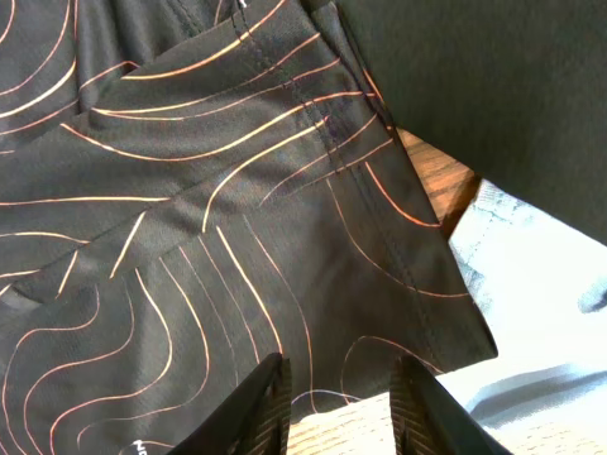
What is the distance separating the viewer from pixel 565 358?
0.143 meters

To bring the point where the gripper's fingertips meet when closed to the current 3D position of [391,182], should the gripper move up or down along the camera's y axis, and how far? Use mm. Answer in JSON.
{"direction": "up", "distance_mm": 49}

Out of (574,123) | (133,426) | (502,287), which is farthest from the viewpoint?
(133,426)

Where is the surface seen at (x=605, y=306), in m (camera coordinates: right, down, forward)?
(0.103, 0.027, 0.130)

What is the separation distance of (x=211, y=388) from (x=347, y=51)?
0.465 ft

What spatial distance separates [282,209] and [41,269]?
10.4 cm

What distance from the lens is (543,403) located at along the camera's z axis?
5.84 inches

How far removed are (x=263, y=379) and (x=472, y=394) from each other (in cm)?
11.0

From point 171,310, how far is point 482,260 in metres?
0.120

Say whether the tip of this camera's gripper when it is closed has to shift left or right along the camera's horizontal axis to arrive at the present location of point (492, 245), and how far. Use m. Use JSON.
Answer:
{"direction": "right", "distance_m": 0.056}

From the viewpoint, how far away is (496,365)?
148mm

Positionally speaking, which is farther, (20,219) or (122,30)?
(20,219)

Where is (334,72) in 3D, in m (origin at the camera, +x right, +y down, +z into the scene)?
(0.010, -0.049, 0.128)

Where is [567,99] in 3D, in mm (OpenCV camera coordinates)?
(76, -37, 111)

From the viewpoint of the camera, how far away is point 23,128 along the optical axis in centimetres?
15.6

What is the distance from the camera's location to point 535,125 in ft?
0.379

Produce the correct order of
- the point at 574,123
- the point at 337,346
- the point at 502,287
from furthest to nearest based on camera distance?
1. the point at 337,346
2. the point at 502,287
3. the point at 574,123

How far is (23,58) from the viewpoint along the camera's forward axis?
0.148m

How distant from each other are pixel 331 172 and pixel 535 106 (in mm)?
65

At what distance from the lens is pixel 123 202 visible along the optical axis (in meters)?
0.158

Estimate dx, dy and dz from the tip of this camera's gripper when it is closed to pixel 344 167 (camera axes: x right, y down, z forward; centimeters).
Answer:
(0.6, -5.5, 4.3)

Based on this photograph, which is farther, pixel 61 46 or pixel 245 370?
pixel 245 370

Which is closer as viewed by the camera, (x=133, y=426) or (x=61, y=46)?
(x=61, y=46)

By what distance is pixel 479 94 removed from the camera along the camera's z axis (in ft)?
0.387

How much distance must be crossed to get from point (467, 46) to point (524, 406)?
13.3 cm

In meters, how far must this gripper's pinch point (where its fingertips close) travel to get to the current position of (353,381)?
0.073

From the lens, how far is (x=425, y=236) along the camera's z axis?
0.138m
